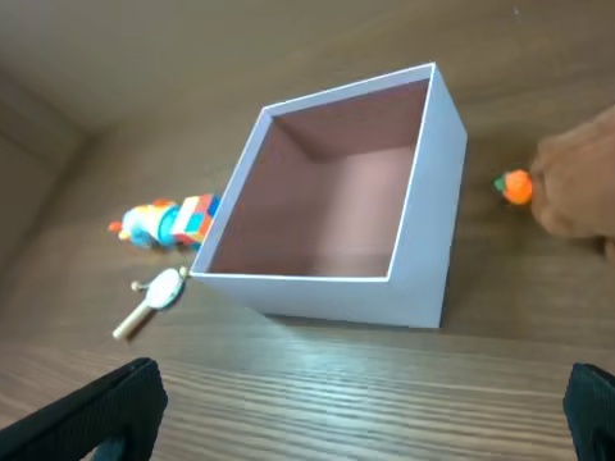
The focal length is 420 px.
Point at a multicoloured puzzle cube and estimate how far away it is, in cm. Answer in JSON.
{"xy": [195, 217], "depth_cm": 46.6}
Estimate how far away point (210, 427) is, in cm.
37.1
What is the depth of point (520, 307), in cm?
29.5
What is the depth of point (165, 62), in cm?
76.1
